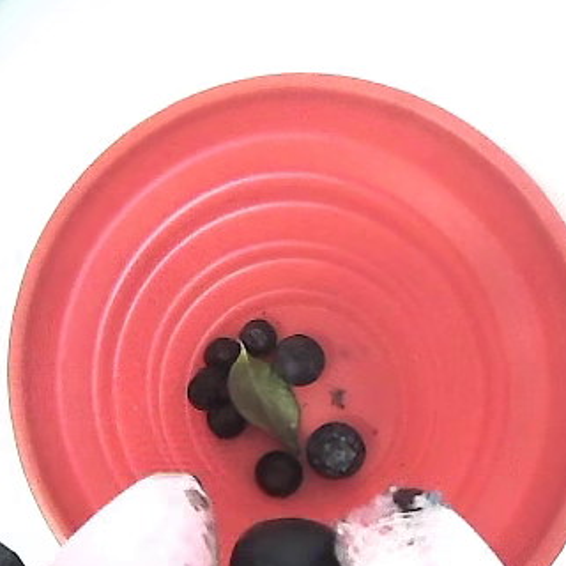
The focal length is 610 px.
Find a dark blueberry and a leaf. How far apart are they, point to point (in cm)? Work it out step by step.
Dark blueberry: at (335, 448), depth ≈ 19.4 cm
Leaf: at (260, 395), depth ≈ 20.8 cm
Difference across the image ≈ 2.9 cm
Depth difference = 20.8 - 19.4 = 1.4 cm
Straight-line distance = √(difference across the image² + depth difference²) = √(2.9² + 1.4²) = 3.2 cm
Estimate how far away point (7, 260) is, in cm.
20.7
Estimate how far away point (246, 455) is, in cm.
21.1
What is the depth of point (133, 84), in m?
0.206
